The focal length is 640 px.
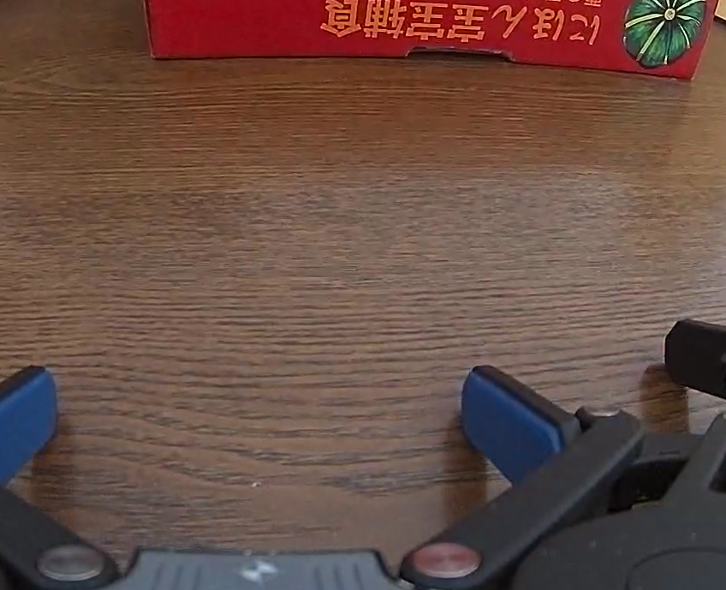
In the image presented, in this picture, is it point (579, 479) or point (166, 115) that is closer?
point (579, 479)

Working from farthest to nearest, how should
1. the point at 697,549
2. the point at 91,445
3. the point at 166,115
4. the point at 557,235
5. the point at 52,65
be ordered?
the point at 52,65 > the point at 166,115 > the point at 557,235 > the point at 91,445 > the point at 697,549

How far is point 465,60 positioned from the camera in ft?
1.063

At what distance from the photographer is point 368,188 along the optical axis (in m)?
0.233

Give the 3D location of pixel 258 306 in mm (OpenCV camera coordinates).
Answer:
(-31, 3, 186)

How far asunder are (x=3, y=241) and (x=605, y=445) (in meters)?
0.193

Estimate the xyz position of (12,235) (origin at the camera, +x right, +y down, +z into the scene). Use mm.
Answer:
(-119, -18, 195)

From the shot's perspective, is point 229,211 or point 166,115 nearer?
point 229,211

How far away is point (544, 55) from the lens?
328 mm

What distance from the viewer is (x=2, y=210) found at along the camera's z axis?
204 mm

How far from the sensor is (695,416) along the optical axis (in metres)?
0.170

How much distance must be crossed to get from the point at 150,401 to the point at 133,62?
0.688 ft

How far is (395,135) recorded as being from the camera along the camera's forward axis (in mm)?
262

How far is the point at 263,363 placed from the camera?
0.171 meters

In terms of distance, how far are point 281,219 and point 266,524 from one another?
111 mm

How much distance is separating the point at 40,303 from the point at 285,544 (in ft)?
0.341

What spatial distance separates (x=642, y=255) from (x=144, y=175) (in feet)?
0.619

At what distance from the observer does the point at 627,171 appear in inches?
10.33

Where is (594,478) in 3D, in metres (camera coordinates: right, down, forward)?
(0.032, 0.025, 0.081)

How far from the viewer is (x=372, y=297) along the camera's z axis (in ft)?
0.636

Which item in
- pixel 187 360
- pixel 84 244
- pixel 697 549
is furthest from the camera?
pixel 84 244

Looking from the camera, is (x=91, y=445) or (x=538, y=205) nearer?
(x=91, y=445)

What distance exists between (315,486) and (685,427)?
0.106 m
